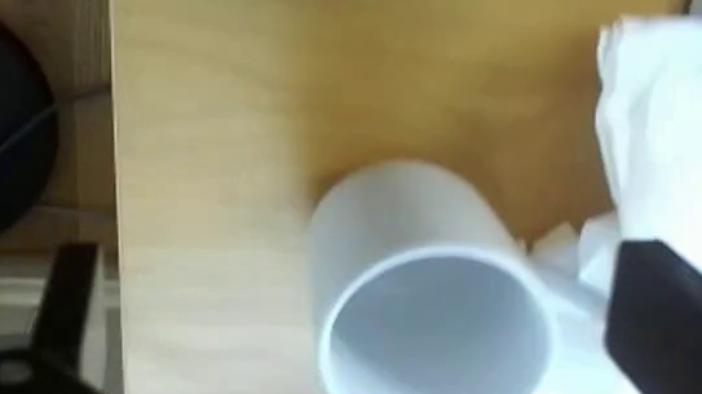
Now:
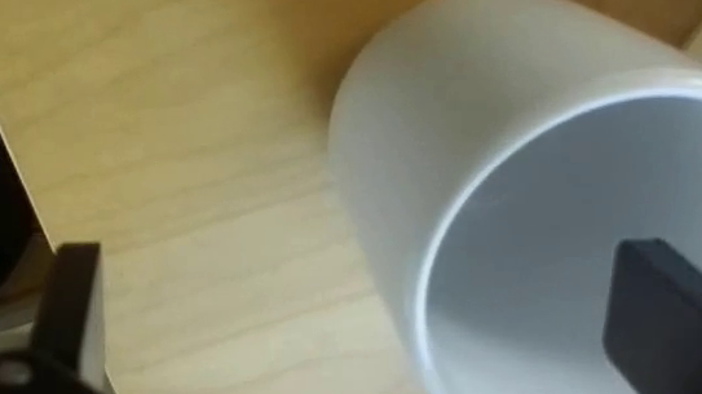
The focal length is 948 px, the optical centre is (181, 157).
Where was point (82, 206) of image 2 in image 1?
[142, 211]
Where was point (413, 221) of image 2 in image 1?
[340, 281]
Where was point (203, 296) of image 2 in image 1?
[200, 291]
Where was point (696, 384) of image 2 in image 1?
on the gripper
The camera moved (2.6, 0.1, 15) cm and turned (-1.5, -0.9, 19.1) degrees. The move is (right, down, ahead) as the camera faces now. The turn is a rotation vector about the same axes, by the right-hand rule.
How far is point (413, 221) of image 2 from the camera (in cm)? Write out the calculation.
Match in image 1: (340, 281)
Lens distortion: small
With the camera's turn undone = (340, 281) rotated by (1.5, 0.9, -19.1) degrees = (382, 195)
Shift in x = 382 - 413 = -31 px
Pixels from centre = 382 - 181 = 201 px
Depth = (focal length * move right - pixels from centre * move ahead) / shift = (948 * 2.6 - 201 * 15) / (-31) = (2464.8 - 3015) / (-31) = -550.2 / (-31) = 17.7 cm
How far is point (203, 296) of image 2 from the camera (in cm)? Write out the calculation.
Match in image 1: (200, 291)
Lens distortion: small
With the camera's turn undone = (200, 291) rotated by (1.5, 0.9, -19.1) degrees = (253, 250)
Shift in x = 253 - 203 = 50 px
Pixels from centre = 253 - 181 = 72 px
Depth = (focal length * move right - pixels from centre * move ahead) / shift = (948 * 2.6 - 72 * 15) / 50 = (2464.8 - 1080) / 50 = 1384.8 / 50 = 27.7 cm
